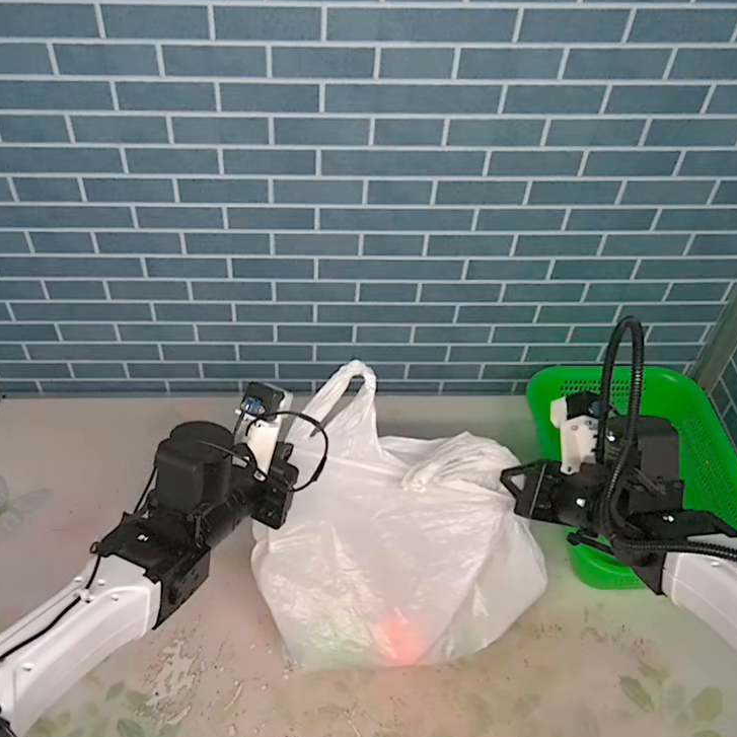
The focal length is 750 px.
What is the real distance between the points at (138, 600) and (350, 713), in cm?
41.2
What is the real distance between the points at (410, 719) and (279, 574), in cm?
23.5
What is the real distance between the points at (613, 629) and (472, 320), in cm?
49.7
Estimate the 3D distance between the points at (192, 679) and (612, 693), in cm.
52.1
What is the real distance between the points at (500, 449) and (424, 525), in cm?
12.8
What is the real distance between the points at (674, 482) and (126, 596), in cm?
50.3
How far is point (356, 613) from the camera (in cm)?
89.3
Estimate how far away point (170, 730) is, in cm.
88.6
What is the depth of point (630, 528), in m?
0.677
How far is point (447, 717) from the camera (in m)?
0.901
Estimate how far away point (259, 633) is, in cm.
97.5
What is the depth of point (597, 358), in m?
1.236
